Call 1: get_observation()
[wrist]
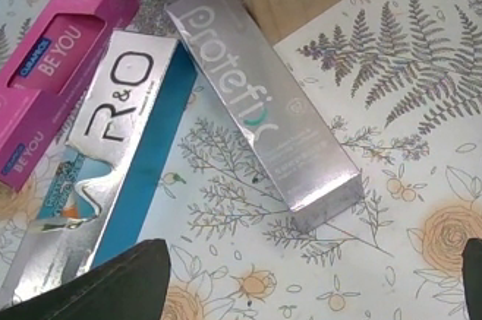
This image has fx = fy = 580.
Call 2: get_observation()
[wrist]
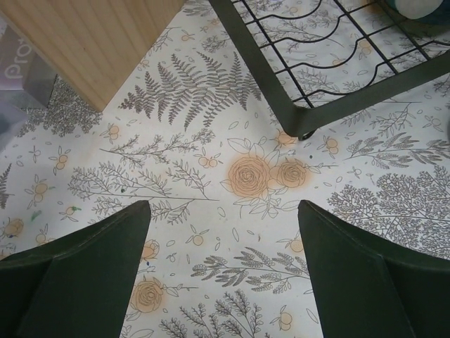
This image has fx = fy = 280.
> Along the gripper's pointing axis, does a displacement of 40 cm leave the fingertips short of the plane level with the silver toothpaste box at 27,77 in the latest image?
no
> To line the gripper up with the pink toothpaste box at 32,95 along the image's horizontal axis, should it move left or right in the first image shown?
left
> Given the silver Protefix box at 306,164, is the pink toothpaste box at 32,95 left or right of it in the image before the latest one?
left
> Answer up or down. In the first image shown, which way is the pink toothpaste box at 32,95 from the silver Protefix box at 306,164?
up
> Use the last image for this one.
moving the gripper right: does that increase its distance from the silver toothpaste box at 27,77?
yes
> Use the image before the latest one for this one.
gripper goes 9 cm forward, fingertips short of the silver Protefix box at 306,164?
yes
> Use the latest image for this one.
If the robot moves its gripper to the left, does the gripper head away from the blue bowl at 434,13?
yes
